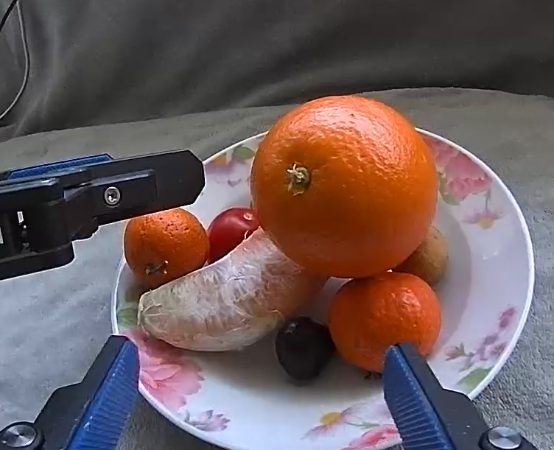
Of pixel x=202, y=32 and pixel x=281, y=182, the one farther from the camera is pixel x=202, y=32.
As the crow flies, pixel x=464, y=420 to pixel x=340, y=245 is seven centimetres.
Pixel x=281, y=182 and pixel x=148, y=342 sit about nine centimetres from each other.
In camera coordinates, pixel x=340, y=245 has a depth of fourteen centimetres.
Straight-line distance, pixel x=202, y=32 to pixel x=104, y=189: twenty-six centimetres.
